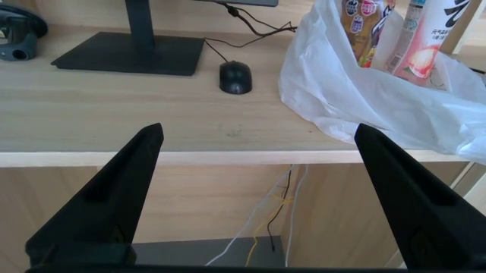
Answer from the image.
To grasp the mouse located at [235, 72], what opening width is needed? Report lengths in cm. Use a full sentence.
From the image, the width of the mouse located at [235, 72] is estimated at 4.8 cm.
Work out which of the mouse located at [235, 72] and the bag located at [342, 95] is closer to the camera. Use a full sentence.
Depth-wise, of the mouse located at [235, 72] and the bag located at [342, 95], the nearer is the bag.
What's the depth to the small sticker located at [357, 26]? Report lengths in cm. Use a full sentence.
The range from the camera to the small sticker located at [357, 26] is 33.4 cm.
